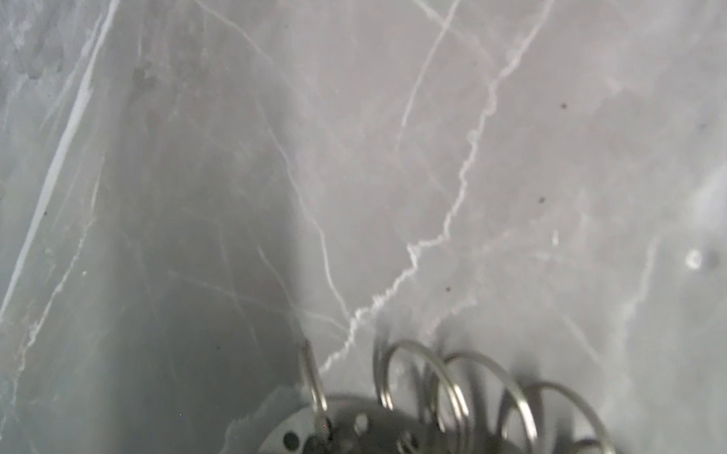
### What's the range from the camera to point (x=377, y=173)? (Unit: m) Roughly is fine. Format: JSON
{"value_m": 0.10}

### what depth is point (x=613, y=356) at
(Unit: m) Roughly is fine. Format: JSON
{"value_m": 0.09}

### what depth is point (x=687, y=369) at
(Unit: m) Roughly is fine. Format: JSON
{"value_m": 0.08}

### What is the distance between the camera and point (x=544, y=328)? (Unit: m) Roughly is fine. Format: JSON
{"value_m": 0.09}

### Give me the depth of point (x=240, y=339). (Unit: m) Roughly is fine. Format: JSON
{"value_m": 0.11}

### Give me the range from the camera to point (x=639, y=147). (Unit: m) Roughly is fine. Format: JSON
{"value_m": 0.08}

